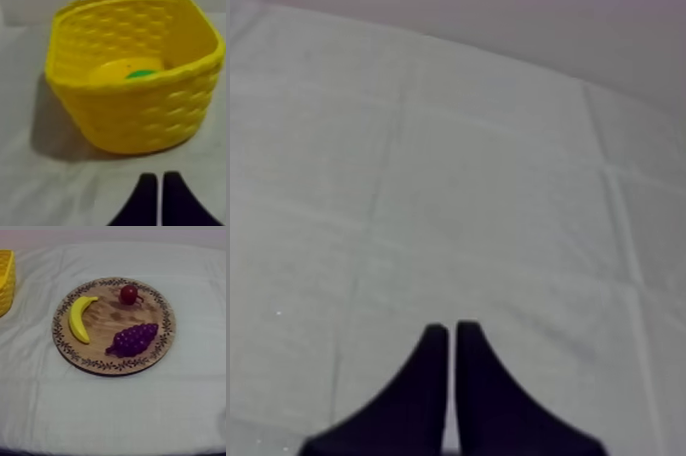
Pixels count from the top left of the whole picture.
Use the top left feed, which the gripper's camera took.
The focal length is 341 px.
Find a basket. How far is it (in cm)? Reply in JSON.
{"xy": [137, 93], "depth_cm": 31.2}
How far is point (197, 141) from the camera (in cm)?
40.0
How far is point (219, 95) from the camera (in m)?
0.462
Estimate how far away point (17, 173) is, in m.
0.376
